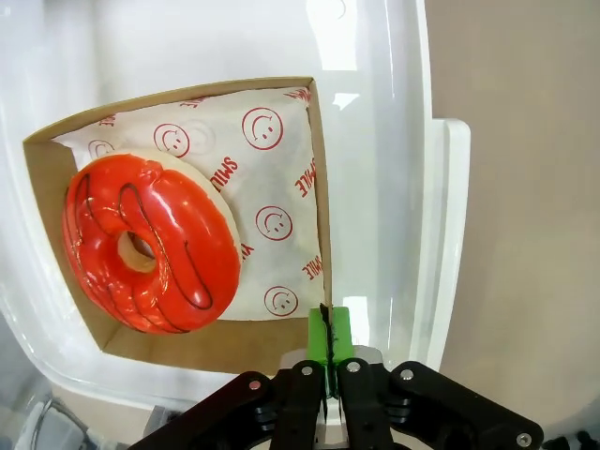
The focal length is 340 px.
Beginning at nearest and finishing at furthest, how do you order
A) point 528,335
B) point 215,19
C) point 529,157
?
point 215,19
point 529,157
point 528,335

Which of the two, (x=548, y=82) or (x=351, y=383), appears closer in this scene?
(x=351, y=383)

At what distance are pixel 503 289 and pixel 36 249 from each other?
303 mm

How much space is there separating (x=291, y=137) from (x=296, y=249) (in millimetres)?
56

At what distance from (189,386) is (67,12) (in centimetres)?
23.8

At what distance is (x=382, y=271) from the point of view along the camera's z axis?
0.166 m

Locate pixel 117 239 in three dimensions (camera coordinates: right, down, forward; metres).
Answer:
(-0.084, 0.005, 0.143)

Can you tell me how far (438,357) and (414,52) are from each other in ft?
0.519

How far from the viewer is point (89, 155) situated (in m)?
0.145

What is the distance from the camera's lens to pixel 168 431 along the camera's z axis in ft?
0.260

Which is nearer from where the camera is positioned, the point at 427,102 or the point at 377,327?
the point at 427,102

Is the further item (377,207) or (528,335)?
(528,335)

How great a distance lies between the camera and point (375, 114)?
13.5 centimetres

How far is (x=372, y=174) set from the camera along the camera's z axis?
0.146m

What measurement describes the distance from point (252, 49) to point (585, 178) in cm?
19.6

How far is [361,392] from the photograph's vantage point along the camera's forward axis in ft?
0.307

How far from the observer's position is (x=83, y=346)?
21.7cm

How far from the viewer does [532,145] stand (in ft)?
0.477

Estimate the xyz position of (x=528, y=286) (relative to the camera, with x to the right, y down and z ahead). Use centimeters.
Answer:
(14.7, 3.6, 18.1)

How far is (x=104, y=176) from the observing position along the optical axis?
0.127 metres

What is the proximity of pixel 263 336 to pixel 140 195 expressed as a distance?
0.104 meters

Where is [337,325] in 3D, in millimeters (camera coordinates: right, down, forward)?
(16, 40, 137)

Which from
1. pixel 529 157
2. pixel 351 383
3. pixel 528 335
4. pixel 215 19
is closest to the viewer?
pixel 351 383
